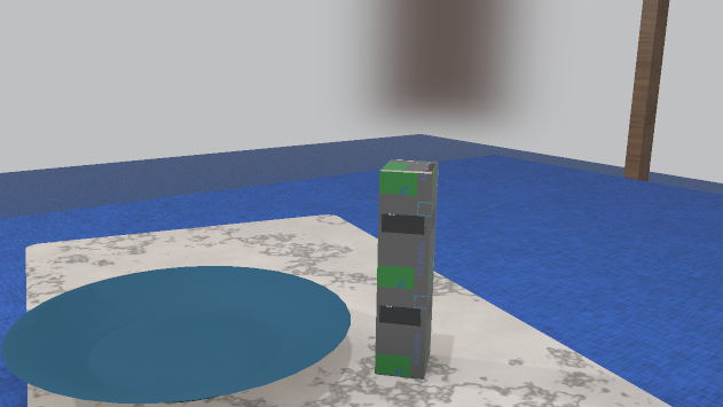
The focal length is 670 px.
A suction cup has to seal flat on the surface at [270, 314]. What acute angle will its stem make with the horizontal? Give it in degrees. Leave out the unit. 70
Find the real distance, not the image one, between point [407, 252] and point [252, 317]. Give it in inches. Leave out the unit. 6
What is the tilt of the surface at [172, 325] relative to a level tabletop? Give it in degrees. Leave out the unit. 0
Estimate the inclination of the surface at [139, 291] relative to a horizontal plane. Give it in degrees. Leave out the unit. 28
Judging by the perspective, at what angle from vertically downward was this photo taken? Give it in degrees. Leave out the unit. 77
